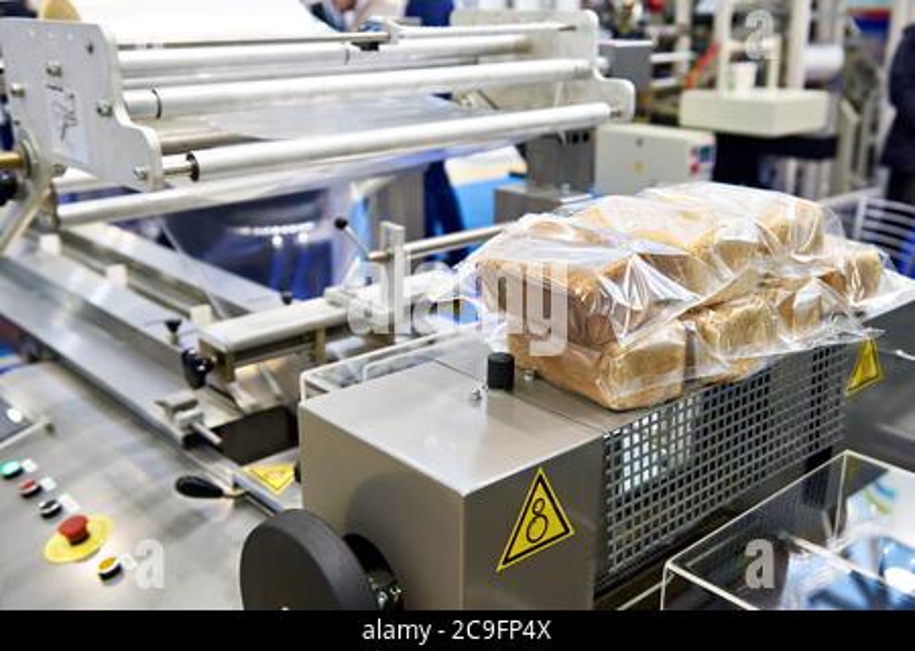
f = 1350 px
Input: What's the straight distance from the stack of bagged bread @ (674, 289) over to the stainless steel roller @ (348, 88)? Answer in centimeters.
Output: Straight line: 68.6 cm.
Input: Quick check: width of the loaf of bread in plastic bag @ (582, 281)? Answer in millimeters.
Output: Looks like 140 mm.
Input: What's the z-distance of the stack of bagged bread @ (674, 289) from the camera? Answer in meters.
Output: 1.602 m or so.
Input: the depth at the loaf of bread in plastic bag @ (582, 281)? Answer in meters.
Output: Depth: 1.559 m.
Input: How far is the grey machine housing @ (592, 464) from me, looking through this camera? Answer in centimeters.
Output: 152.0 cm from the camera.
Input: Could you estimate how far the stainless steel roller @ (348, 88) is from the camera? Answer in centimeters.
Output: Depth: 204.3 cm.
